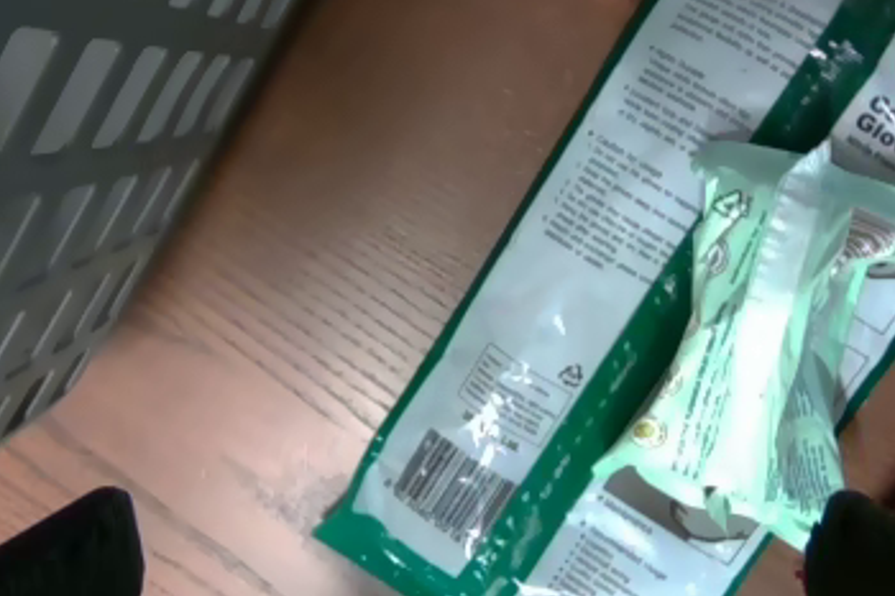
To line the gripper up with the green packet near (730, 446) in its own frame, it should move 79 mm right and 90 mm down.
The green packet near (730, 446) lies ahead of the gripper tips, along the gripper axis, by 124 mm.
